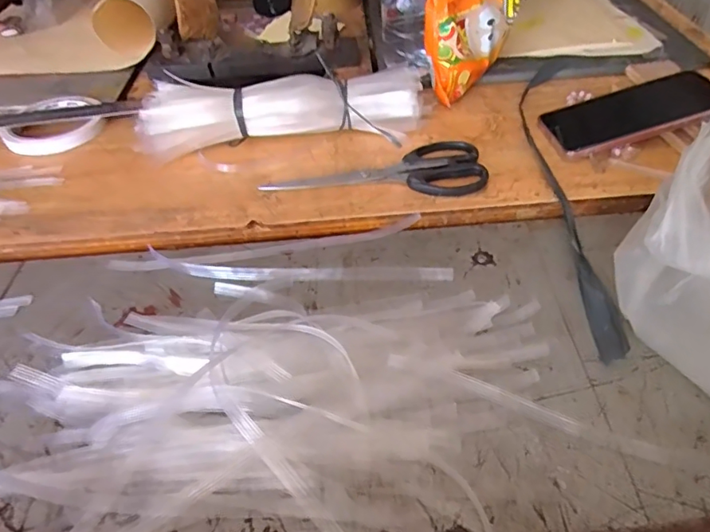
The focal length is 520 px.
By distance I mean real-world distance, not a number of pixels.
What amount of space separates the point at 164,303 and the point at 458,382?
0.733 ft

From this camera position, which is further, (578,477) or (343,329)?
(343,329)

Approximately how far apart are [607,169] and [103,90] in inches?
21.36

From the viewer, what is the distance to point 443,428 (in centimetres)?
30.3

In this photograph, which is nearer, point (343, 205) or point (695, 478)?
point (695, 478)

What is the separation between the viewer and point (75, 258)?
43.4cm

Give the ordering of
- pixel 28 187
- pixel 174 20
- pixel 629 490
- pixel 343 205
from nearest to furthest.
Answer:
pixel 629 490
pixel 343 205
pixel 28 187
pixel 174 20

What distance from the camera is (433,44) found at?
50.6 cm

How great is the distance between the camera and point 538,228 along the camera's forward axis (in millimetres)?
422

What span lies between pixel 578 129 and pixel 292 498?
403mm

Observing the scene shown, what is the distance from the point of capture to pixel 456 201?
437 mm

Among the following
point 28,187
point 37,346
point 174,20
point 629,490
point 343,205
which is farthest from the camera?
point 174,20

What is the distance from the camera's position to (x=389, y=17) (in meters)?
0.570

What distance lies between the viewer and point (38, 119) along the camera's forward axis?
565 millimetres

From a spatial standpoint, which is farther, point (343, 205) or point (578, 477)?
point (343, 205)

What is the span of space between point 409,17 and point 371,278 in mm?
344

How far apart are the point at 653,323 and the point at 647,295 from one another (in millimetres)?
22

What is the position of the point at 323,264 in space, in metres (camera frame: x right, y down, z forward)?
(-0.024, -0.001, 0.414)

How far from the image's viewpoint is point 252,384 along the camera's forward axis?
12.51 inches

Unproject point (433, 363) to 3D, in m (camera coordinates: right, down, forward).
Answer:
(0.051, 0.063, 0.329)

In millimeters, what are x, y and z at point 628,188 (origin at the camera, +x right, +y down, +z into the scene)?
(237, -67, 429)

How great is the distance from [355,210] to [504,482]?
244 millimetres

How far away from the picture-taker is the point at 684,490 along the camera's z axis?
27.0cm
